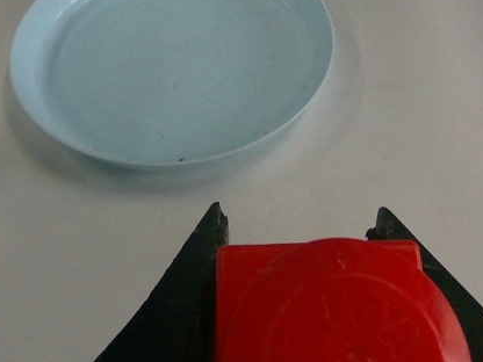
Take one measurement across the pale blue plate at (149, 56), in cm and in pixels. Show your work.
Real span: about 18.3 cm
Endpoints: (12, 80), (332, 26)
Apparent span = sqrt((332 - 12)^2 + (80 - 26)^2) = 325 px
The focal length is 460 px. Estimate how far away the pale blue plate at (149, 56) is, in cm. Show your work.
Depth = focal length * real span / apparent span = 460 * 18.3 / 325 = 25.9 cm
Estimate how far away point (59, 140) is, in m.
0.223
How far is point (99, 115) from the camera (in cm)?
25.4
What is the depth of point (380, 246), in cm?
6.6
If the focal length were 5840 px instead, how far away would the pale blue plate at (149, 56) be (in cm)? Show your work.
Depth = focal length * real span / apparent span = 5840 * 18.3 / 325 = 328.8 cm
